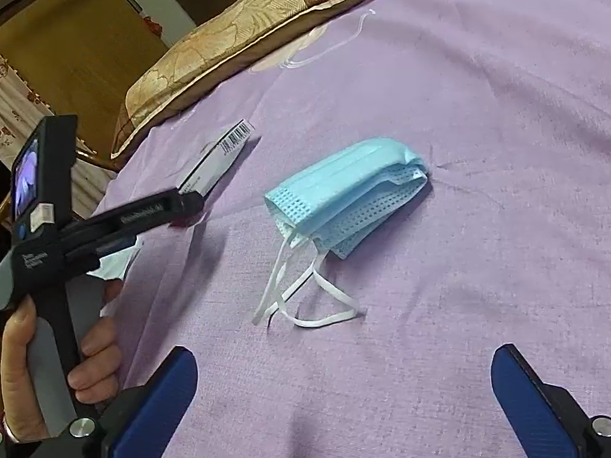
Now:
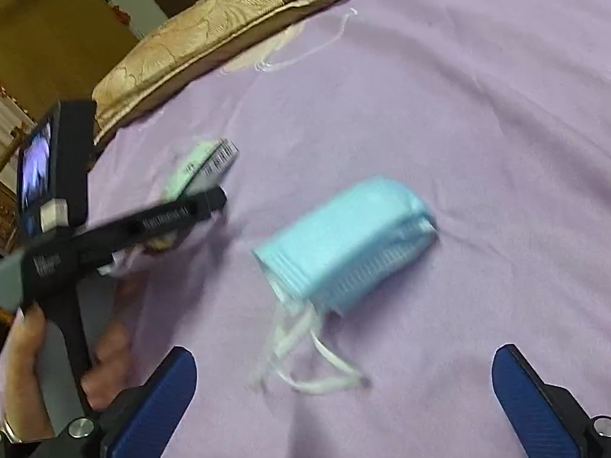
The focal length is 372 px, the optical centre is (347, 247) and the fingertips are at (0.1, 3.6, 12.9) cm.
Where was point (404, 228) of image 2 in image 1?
[397, 175]
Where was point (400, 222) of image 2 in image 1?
[393, 168]
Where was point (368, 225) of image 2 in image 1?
[364, 170]
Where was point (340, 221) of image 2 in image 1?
[339, 167]
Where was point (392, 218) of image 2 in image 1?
[386, 165]
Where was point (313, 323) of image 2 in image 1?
[314, 259]
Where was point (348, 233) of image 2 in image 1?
[345, 176]
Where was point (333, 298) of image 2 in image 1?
[333, 240]
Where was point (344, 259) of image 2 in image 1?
[340, 196]
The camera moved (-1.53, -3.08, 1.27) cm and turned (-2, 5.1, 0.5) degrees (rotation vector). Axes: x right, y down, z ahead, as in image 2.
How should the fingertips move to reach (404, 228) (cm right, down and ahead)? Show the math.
Match in image 1: (397, 175)
Lens distortion: small
Without the rotation = (397, 175) rotated by (2, -5.1, -0.5) degrees = (363, 162)
Disparity in y = 162 − 228 = -66 px
Pixels from centre = 162 − 247 = -85 px
Depth = (focal length × move down − pixels from centre × move ahead) / disparity = (372 × (-3.08) − (-85) × 1.27) / (-66) = (-1145.76 − (-107.95)) / (-66) = -1037.81 / (-66) = 15.7 cm
Right of the camera = (x − centre x) × depth / focal length = (404 − 347) × 15.7 / 372 = 2.4 cm
Down from the camera = (y − centre y) × depth / focal length = (228 − 247) × 15.7 / 372 = -0.8 cm
From the fingertips = (right, down, depth) − fingertips = (2.4, -0.8, 15.7) − (0.1, 3.6, 12.9) = (2.3, -4.4, 2.8) cm
Between the fingers? no
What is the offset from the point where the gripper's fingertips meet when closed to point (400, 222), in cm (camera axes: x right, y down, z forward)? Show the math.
Match in image 1: (393, 168)
Lens distortion: small
Without the rotation = (393, 168) rotated by (2, -5.1, -0.5) degrees = (359, 155)
Disparity in y = 155 − 222 = -67 px
Pixels from centre = 155 − 247 = -92 px
Depth = (focal length × move down − pixels from centre × move ahead) / disparity = (372 × (-3.08) − (-92) × 1.27) / (-67) = (-1145.76 − (-116.84)) / (-67) = -1028.92 / (-67) = 15.4 cm
Right of the camera = (x − centre x) × depth / focal length = (400 − 347) × 15.4 / 372 = 2.2 cm
Down from the camera = (y − centre y) × depth / focal length = (222 − 247) × 15.4 / 372 = -1.0 cm
From the fingertips = (right, down, depth) − fingertips = (2.2, -1.0, 15.4) − (0.1, 3.6, 12.9) = (2.1, -4.6, 2.5) cm
Between the fingers? no
